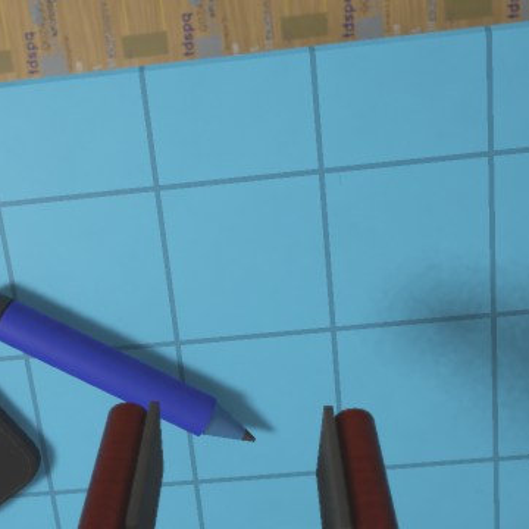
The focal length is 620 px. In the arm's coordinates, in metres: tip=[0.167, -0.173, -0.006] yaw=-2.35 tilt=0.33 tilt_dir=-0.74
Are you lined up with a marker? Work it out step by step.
Marker: at (100, 365)
Spot straight below the gripper: (246, 321)
Gap right in the image ≈ -0.048 m
Gap up in the image ≈ -0.012 m
Image right, in the arm's axes = (cos(yaw), sin(yaw)) = (cos(-2.35), sin(-2.35)) = (-0.703, -0.711)
Image up, in the arm's axes = (-sin(yaw), cos(yaw)) = (0.711, -0.703)
Move = gap right × image right + gap up × image up = -0.048 × (-0.703, -0.711) + (-0.012) × (0.711, -0.703) = (0.025, 0.043) m
Target = tip + move = (0.167, -0.173) + (0.025, 0.043) = (0.192, -0.130) m
Length of the move = √(0.025² + 0.043²) = 0.050 m
Lined up (within 0.02 m)? 0.050 ≥ 0.02, so no
